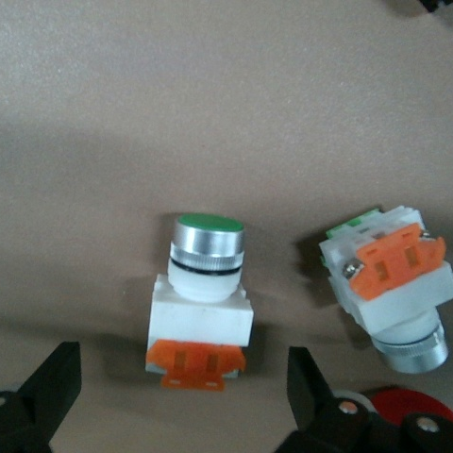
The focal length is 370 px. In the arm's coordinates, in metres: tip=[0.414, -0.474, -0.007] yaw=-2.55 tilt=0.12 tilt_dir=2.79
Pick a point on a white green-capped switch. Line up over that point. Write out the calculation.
White green-capped switch: at (202, 297)
Where the gripper would land: (184, 367)
Gap right in the picture ≈ 0.007 m
Gap up in the picture ≈ 0.045 m
Picture right, in the arm's axes = (cos(yaw), sin(yaw)) = (cos(-2.55), sin(-2.55)) = (-0.830, -0.558)
Picture up, in the arm's axes = (-sin(yaw), cos(yaw)) = (0.558, -0.830)
Move = gap right × picture right + gap up × picture up = 0.007 × (-0.830, -0.558) + 0.045 × (0.558, -0.830) = (0.019, -0.041) m
New position = tip + move = (0.414, -0.474) + (0.019, -0.041) = (0.433, -0.515) m
Distance to move = √(0.019² + (-0.041)²) = 0.045 m
Lined up before moving (within 0.02 m)? 0.045 ≥ 0.02, so no
